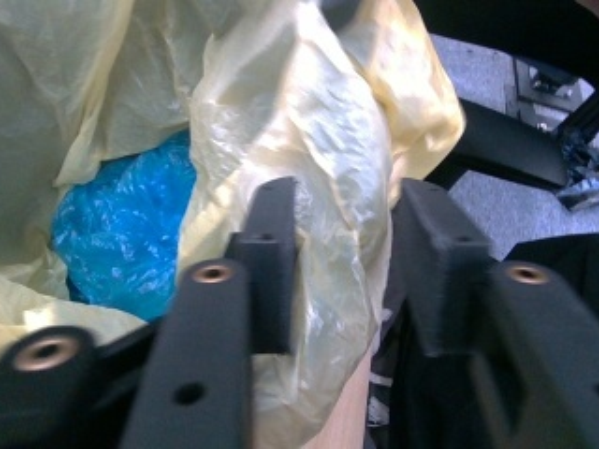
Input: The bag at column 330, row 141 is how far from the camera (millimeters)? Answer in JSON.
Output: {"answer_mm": 110}
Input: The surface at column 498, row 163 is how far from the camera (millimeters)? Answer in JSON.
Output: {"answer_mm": 453}
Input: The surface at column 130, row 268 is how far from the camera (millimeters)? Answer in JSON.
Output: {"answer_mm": 273}
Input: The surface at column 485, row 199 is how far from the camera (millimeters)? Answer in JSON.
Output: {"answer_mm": 1209}
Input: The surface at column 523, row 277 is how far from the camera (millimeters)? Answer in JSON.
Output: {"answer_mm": 74}
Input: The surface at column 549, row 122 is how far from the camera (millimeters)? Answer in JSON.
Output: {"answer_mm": 1476}
